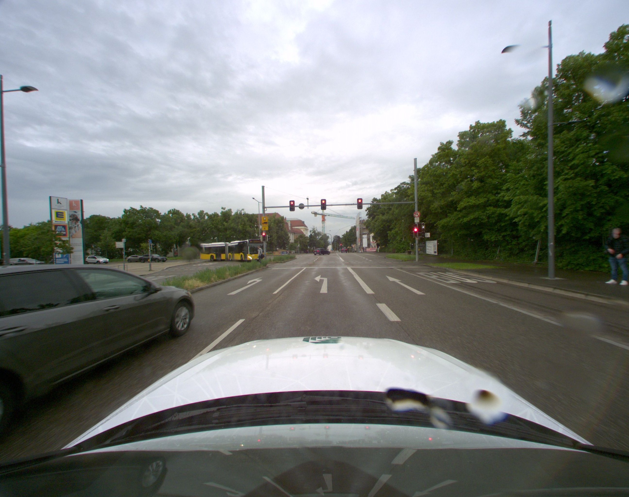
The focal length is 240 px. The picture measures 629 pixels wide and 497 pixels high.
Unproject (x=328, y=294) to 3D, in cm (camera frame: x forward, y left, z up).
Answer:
(766, -32, -151)

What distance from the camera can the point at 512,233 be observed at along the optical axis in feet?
55.0

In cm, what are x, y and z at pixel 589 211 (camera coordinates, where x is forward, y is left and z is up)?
(1084, -1247, 162)

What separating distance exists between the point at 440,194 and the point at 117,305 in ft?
98.6

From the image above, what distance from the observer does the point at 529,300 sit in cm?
681

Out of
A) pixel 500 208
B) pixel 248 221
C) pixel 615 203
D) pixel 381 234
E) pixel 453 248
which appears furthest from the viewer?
pixel 248 221

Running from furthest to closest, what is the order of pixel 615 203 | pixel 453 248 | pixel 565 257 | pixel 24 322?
pixel 453 248 > pixel 565 257 > pixel 615 203 > pixel 24 322

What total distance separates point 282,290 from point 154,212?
221ft

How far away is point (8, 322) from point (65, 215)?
45324mm

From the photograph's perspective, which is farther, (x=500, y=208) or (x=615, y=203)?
(x=500, y=208)

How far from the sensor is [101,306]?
112 inches

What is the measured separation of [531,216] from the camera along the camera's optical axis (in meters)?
12.2

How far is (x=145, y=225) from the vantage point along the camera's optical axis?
58772mm

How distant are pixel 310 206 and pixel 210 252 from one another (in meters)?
25.7

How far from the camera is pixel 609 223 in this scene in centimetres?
997

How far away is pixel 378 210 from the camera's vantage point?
56903 millimetres

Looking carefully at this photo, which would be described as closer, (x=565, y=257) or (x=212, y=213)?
(x=565, y=257)

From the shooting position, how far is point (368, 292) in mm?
8017

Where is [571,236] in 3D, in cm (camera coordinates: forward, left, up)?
(1188, -1273, 53)

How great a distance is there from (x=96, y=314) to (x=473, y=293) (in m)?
9.28

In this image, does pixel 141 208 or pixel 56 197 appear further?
pixel 141 208

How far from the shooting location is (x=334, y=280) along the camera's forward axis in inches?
421

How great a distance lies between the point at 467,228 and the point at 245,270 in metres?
18.5
